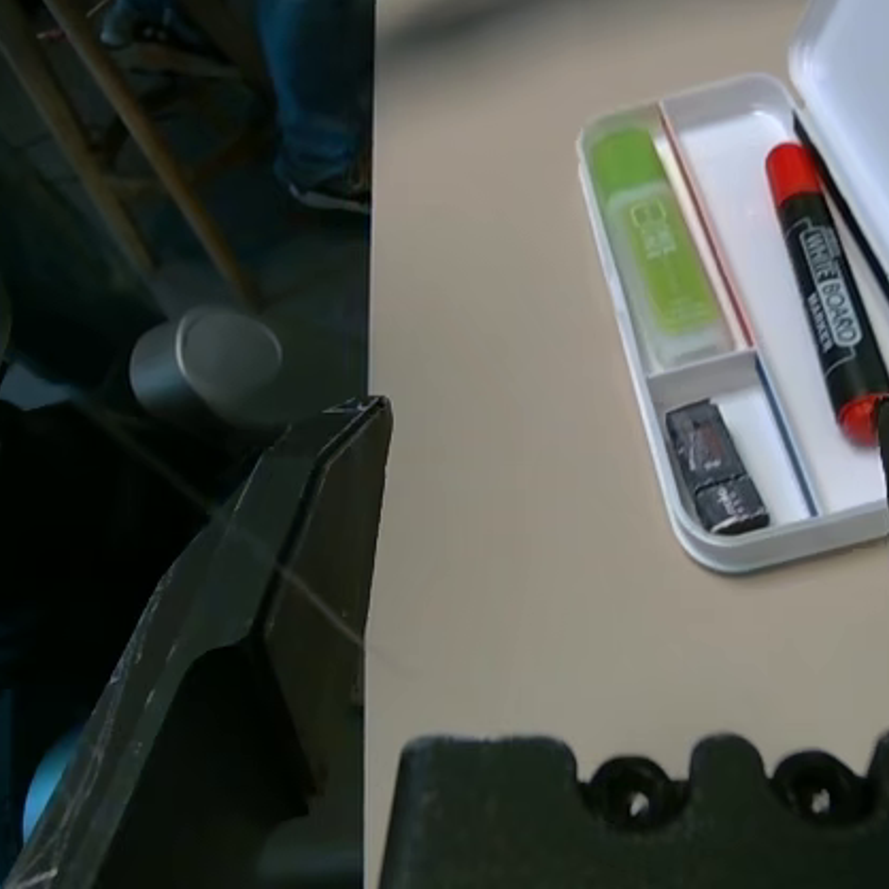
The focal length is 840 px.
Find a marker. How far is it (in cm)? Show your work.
Location: (847, 347)
Endpoints: (804, 302), (855, 285)
Size in pixels = √((855 - 804)² + (302 - 285)²) = 54 px
Real size ≈ 1.6 cm
Depth = focal length · real size / size in pixels = 840 · 1.6 / 54 = 24.9 cm
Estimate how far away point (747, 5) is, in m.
0.387
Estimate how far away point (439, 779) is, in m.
0.060
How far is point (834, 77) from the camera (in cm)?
31.0
